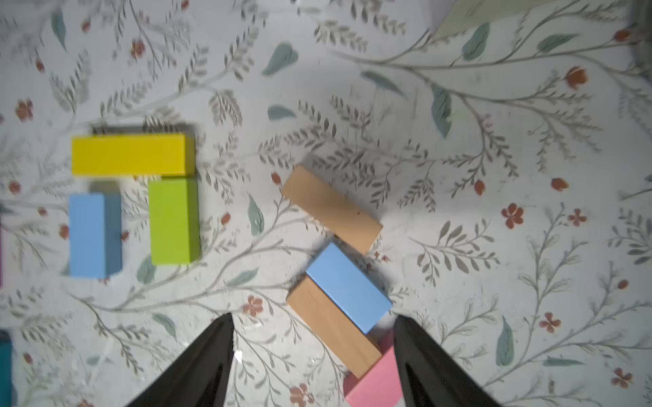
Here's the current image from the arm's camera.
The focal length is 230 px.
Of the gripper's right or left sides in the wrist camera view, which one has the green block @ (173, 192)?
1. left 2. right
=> 1. left
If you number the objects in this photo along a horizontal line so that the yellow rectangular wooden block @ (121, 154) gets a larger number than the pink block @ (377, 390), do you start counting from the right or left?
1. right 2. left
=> 1. right
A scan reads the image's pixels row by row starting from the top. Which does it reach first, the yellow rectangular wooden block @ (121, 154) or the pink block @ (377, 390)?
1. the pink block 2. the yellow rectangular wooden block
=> 2. the yellow rectangular wooden block
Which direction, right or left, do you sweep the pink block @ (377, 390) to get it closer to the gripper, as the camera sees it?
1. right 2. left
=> 2. left
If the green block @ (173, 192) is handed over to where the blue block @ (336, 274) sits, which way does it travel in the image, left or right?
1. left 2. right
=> 2. right
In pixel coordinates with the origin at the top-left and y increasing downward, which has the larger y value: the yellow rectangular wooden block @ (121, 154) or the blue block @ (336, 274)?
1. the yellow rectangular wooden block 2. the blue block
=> 2. the blue block
